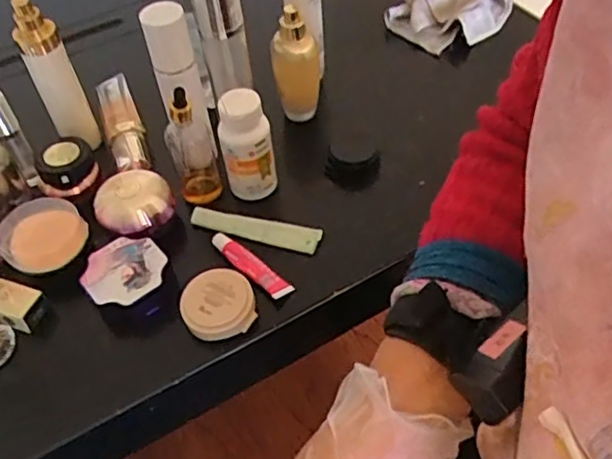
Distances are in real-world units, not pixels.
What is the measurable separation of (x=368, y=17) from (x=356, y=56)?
7.4 cm

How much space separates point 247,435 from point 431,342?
3.221ft

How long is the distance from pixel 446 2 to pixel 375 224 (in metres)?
0.39

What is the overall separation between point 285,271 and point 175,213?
13.3 centimetres

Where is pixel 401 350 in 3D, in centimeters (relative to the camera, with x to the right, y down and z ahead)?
(5.2, 6.6, 33.7)

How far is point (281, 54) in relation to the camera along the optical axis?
2.174 feet

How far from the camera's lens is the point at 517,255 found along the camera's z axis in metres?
0.34

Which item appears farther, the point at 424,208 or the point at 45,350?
the point at 424,208

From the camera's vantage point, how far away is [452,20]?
0.82 meters

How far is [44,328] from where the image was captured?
0.57 m

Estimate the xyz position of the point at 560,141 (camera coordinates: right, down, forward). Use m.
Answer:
(0.103, -0.036, 0.250)

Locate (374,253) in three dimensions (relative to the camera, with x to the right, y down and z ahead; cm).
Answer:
(6.7, 2.3, 60.6)

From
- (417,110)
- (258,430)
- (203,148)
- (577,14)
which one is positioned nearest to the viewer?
(577,14)

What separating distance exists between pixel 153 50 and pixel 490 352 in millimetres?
407

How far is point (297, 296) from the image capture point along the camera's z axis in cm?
57.3

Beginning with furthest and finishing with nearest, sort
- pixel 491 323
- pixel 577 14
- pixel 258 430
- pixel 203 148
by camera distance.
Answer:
pixel 258 430 > pixel 203 148 > pixel 491 323 > pixel 577 14

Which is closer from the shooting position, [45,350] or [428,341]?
[428,341]

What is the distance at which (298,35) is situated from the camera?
65.3 centimetres

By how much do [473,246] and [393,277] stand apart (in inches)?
10.12

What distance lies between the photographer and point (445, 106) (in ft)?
2.40

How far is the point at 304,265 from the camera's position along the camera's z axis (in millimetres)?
597

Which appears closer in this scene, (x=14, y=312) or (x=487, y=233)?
(x=487, y=233)

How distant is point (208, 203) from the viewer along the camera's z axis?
0.64 m
